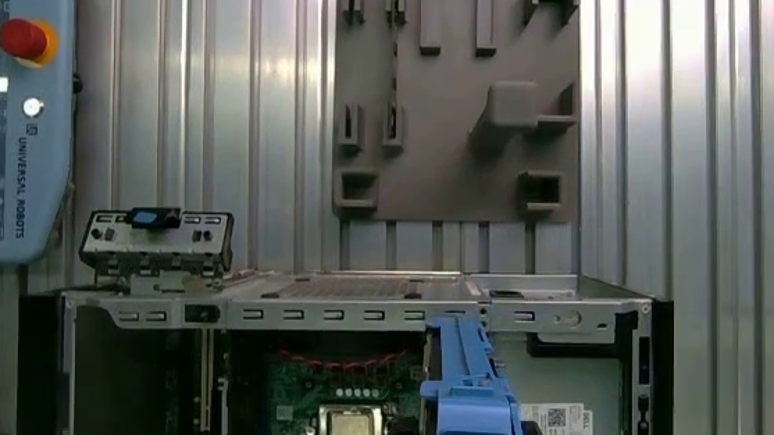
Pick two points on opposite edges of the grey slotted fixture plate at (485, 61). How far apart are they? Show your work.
Real span ≈ 20.0 cm
Edge pixels: (335, 93), (577, 93)
Apparent span = 577 - 335 = 242 px
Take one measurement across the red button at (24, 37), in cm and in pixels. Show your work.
Real span ≈ 2.8 cm
Edge pixels: (15, 56), (32, 22)
Apparent span = √((32 - 15)² + (56 - 22)²) = 38 px
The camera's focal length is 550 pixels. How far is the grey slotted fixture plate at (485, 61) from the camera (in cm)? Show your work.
Depth = focal length × real span / apparent span = 550 × 20.0 / 242 = 45.5 cm
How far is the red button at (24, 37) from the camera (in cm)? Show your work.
Depth = focal length × real span / apparent span = 550 × 2.8 / 38 = 40.5 cm
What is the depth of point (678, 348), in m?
0.47
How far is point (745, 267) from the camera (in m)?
0.48
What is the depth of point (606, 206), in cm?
47.4
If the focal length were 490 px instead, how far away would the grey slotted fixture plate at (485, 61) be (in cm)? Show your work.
Depth = focal length × real span / apparent span = 490 × 20.0 / 242 = 40.5 cm
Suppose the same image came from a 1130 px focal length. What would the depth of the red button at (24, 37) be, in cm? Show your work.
Depth = focal length × real span / apparent span = 1130 × 2.8 / 38 = 83.3 cm
